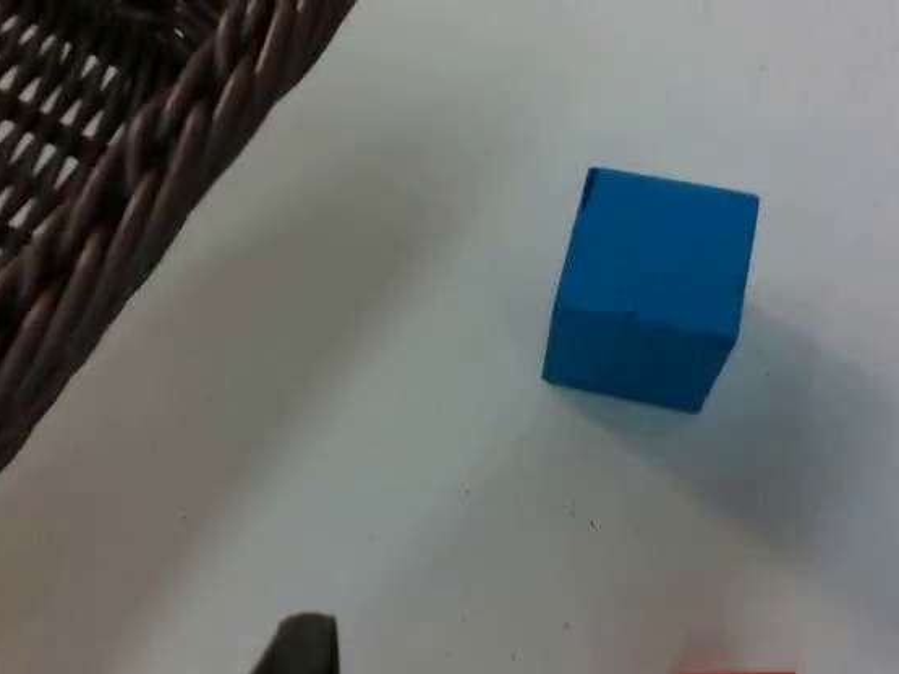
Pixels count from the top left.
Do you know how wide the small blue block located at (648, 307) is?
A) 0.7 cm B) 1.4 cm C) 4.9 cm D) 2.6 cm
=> C
